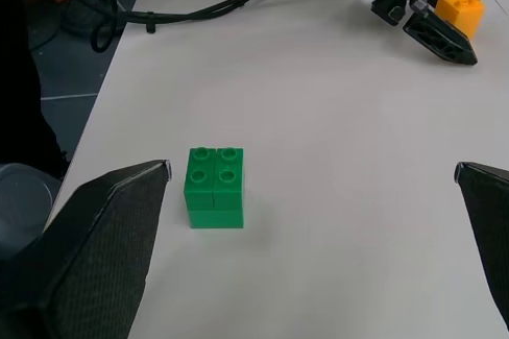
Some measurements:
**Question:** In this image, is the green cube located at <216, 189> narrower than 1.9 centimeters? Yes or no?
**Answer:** no

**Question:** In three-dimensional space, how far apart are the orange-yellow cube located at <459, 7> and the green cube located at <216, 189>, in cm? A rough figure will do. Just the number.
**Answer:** 27

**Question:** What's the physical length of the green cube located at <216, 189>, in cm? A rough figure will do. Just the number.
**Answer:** 5

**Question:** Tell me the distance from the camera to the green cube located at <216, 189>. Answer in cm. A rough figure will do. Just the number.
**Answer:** 21

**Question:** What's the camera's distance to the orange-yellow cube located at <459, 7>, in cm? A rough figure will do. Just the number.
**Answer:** 36

